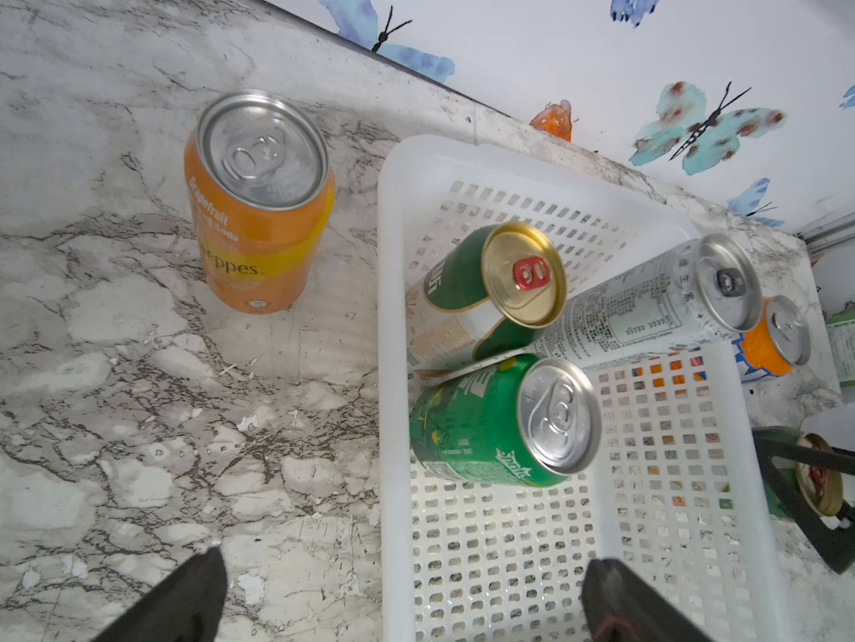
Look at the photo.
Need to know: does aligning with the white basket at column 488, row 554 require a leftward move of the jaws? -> No
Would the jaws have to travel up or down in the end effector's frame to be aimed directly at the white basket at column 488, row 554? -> down
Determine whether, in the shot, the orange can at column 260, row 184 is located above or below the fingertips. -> Above
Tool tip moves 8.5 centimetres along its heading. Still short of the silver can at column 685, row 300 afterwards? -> Yes
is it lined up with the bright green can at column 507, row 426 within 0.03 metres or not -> No
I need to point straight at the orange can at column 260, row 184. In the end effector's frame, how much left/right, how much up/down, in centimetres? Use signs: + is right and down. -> -6.0, -7.4
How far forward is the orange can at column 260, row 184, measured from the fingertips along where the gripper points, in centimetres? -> 11.3
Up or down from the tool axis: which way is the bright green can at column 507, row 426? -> down
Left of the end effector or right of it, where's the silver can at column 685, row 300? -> right
